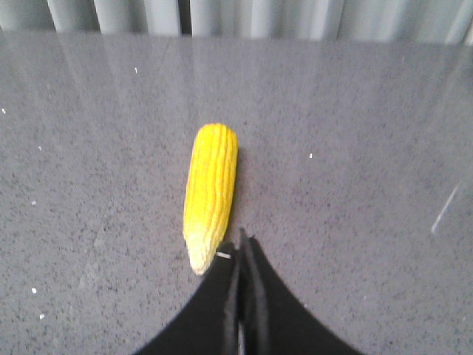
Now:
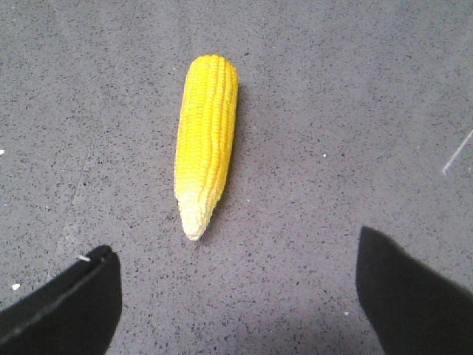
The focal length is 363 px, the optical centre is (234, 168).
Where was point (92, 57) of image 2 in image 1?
[114, 126]
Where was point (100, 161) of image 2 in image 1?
[118, 210]
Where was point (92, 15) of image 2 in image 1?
[115, 92]
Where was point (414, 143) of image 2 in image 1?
[389, 196]
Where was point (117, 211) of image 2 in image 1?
[132, 252]
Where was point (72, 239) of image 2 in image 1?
[93, 276]
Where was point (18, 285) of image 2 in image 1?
[43, 315]
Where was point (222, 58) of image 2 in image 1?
[224, 127]
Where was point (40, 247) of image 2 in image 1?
[64, 282]
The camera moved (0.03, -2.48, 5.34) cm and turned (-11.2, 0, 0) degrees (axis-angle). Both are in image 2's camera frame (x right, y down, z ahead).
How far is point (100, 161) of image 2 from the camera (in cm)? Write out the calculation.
Same point in image 1: (118, 210)
Lens distortion: small
Corrected for the turn = (118, 210) rotated by (11.2, 0, 0) degrees = (118, 139)
Disparity in y = 139 - 161 = -22 px
Pixels from centre = 139 - 168 = -29 px
Depth = (focal length * move down - pixels from centre * move ahead) / disparity = (363 * (-2.48) - (-29) * 5.34) / (-22) = (-900.24 - (-154.86)) / (-22) = -745.38 / (-22) = 33.9 cm
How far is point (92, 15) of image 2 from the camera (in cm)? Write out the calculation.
Same point in image 1: (115, 92)
Lens distortion: small
Corrected for the turn = (115, 92) rotated by (11.2, 0, 0) degrees = (107, 14)
Disparity in x = 107 - 92 = 15 px
Pixels from centre = 107 - 234 = -127 px
Depth = (focal length * move right - pixels from centre * move ahead) / disparity = (363 * 0.03 - (-127) * 5.34) / 15 = (10.89 - (-678.18)) / 15 = 689.07 / 15 = 45.9 cm
